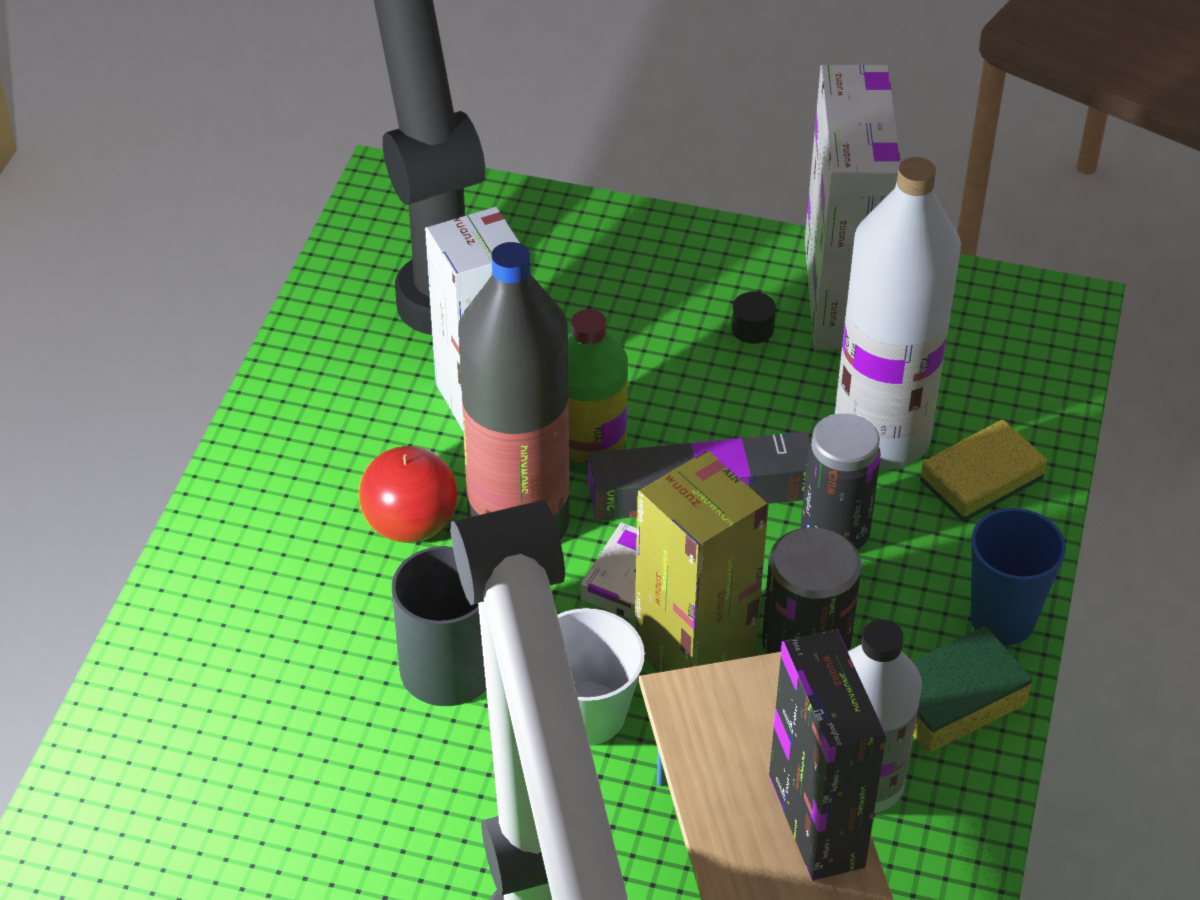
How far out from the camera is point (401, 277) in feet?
7.252

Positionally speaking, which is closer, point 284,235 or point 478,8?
point 284,235

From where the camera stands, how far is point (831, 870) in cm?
167.7

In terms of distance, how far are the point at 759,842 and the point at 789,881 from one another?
3.8cm

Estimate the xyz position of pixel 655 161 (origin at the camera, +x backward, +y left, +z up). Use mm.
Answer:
(-3320, -78, 407)

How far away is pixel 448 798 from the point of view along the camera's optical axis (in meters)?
1.854

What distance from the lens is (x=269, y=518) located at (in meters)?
2.052

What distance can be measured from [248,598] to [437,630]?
22.7 centimetres

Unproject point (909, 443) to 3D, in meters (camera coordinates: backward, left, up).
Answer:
(-2.076, -0.273, 0.006)

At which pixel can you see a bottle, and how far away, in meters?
[515,391], 1.873 meters

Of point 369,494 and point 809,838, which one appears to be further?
point 369,494

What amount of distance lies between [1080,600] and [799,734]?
1.229 metres

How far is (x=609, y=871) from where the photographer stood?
134.1 centimetres

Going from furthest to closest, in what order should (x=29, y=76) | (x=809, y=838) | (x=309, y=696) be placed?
1. (x=29, y=76)
2. (x=309, y=696)
3. (x=809, y=838)

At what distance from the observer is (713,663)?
1.815 meters

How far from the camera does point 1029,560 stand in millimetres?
1957

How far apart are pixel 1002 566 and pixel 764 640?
21.1 centimetres

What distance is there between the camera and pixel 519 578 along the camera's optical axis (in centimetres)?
145.9
